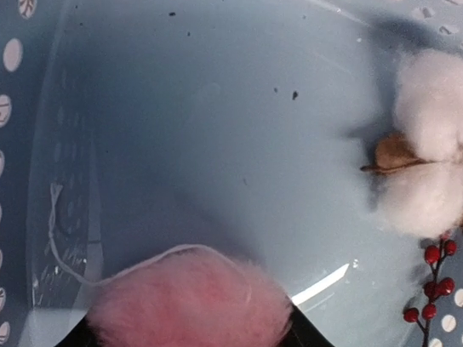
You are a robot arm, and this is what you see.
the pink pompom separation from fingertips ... 2.6 cm
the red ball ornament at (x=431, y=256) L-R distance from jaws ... 10.9 cm to the right
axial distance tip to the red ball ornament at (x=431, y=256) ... 0.6 cm
